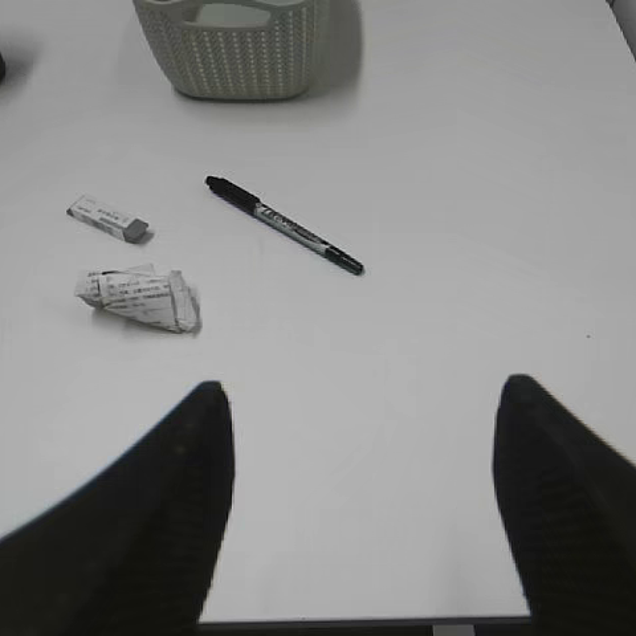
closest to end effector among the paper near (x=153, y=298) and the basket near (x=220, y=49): The paper
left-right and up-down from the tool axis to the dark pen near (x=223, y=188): 10cm left, 5cm down
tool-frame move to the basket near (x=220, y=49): 10cm left, 4cm up, 42cm forward
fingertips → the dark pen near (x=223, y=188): 38cm
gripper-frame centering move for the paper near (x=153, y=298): 12cm left, 9cm down
